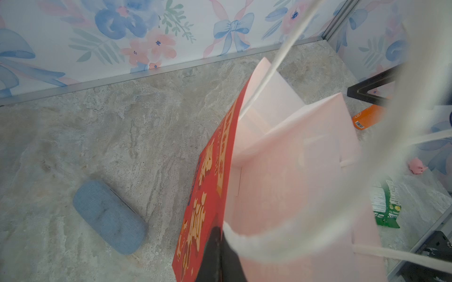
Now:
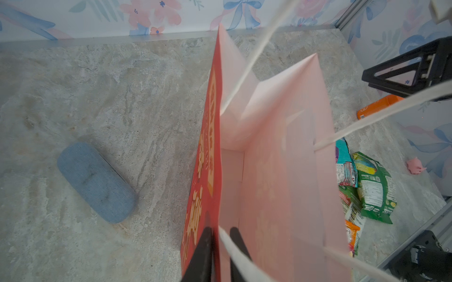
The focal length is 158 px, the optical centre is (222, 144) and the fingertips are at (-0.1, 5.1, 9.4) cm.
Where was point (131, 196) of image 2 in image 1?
[142, 227]
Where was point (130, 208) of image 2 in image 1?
[141, 238]
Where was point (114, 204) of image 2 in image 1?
[126, 236]
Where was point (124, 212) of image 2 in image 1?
[136, 243]
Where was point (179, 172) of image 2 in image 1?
[184, 198]
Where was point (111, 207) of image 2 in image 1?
[124, 240]
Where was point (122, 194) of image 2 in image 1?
[133, 226]
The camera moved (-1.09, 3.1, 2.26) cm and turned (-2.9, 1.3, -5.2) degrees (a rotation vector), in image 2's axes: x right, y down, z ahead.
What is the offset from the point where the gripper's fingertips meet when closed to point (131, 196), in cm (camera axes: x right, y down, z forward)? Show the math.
In image 1: (142, 227)
Lens distortion: small, but non-square pixels can throw off triangulation
Estimated depth ≈ 28.4 cm
Right of the camera ≈ -16.2 cm
Down from the camera ≈ 8.7 cm
From the fingertips = (right, down, depth) - fingertips = (-16.2, 8.7, 28.4) - (-0.1, 5.1, 9.4) = (-16.1, 3.6, 19.0) cm
Between the fingers? no
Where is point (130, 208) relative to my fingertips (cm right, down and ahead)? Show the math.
In image 1: (141, 238)
Lens distortion: small, but non-square pixels can throw off triangulation
Estimated depth ≈ 28.0 cm
Right of the camera ≈ -16.2 cm
Down from the camera ≈ 10.6 cm
From the fingertips = (right, down, depth) - fingertips = (-16.2, 10.6, 28.0) - (-0.1, 5.1, 9.4) = (-16.1, 5.5, 18.6) cm
Between the fingers? no
